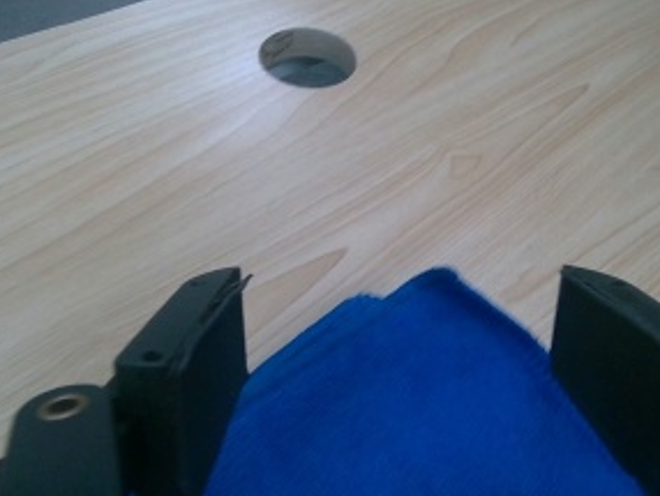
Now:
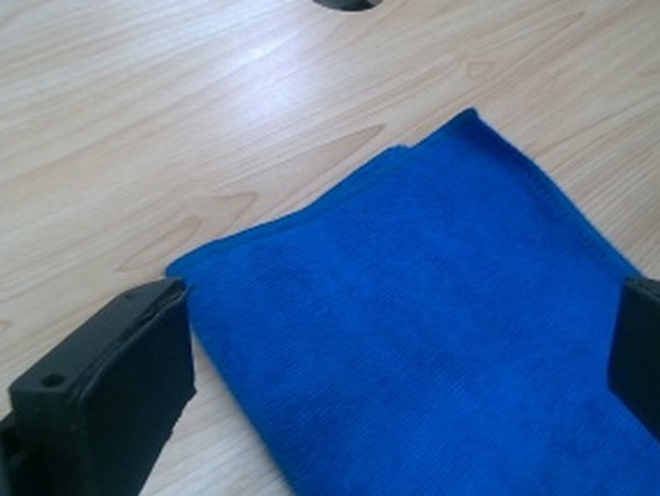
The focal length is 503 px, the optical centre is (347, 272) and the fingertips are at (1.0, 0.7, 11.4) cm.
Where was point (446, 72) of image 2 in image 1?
[426, 170]
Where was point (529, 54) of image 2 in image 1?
[525, 143]
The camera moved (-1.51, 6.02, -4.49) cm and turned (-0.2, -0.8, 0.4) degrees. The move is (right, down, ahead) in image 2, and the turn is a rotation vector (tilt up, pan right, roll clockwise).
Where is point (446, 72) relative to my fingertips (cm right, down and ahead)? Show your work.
Match in image 1: (426, 170)
Lens distortion: small
Corrected for the turn = (426, 170) rotated by (0.2, 0.8, -0.4) degrees = (433, 167)
Shift in y = 167 - 72 = 95 px
Pixels from centre = 167 - 272 = -105 px
Depth = (focal length × move down - pixels from centre × move ahead) / shift = (503 × 6.02 - (-105) × (-4.49)) / 95 = (3028.06 - 471.45) / 95 = 2556.61 / 95 = 26.9 cm
Right of the camera = (x - centre x) × depth / focal length = (446 - 347) × 26.9 / 503 = 5.3 cm
Down from the camera = (y - centre y) × depth / focal length = (72 - 272) × 26.9 / 503 = -10.7 cm
Offset = (right, down, depth) - fingertips = (5.3, -10.7, 26.9) - (1.0, 0.7, 11.4) = (4.3, -11.4, 15.5) cm
Between the fingers? no
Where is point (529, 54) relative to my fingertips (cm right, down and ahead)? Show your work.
Match in image 1: (525, 143)
Lens distortion: small
Corrected for the turn = (525, 143) rotated by (0.2, 0.8, -0.4) degrees = (532, 139)
Shift in y = 139 - 54 = 85 px
Pixels from centre = 139 - 272 = -133 px
Depth = (focal length × move down - pixels from centre × move ahead) / shift = (503 × 6.02 - (-133) × (-4.49)) / 85 = (3028.06 - 597.17) / 85 = 2430.89 / 85 = 28.6 cm
Right of the camera ≈ 10.5 cm
Down from the camera ≈ -12.5 cm
Offset = (right, down, depth) - fingertips = (10.5, -12.5, 28.6) - (1.0, 0.7, 11.4) = (9.5, -13.2, 17.2) cm
Between the fingers? no
